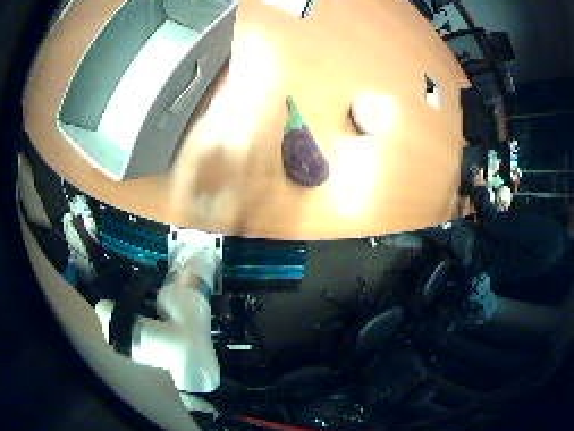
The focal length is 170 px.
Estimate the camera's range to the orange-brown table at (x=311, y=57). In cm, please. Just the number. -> 31.9
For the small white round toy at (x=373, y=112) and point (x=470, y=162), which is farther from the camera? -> point (x=470, y=162)
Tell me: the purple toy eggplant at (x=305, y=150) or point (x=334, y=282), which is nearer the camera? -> purple toy eggplant at (x=305, y=150)
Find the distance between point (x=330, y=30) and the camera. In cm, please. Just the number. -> 29.6
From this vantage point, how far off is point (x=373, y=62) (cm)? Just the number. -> 36.0
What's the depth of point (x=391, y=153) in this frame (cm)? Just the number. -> 47.8
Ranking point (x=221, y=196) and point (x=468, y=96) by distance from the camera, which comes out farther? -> point (x=468, y=96)
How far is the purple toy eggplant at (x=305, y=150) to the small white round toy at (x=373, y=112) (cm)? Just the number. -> 24.6
